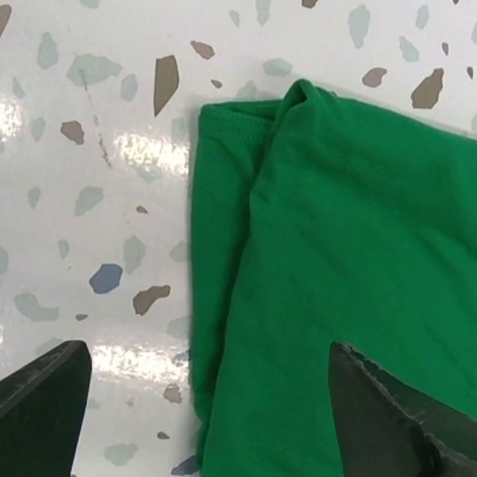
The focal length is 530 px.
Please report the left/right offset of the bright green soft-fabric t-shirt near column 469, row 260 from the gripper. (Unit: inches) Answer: The off-center distance of the bright green soft-fabric t-shirt near column 469, row 260 from the gripper centerline is 5.0 inches right.
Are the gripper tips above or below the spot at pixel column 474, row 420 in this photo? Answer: In the photo, the gripper tips are above the spot at pixel column 474, row 420.
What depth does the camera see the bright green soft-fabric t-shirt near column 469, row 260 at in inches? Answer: Judging by eye, the bright green soft-fabric t-shirt near column 469, row 260 is 10.4 inches from the camera.
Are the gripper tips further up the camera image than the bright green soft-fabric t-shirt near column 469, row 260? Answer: No.
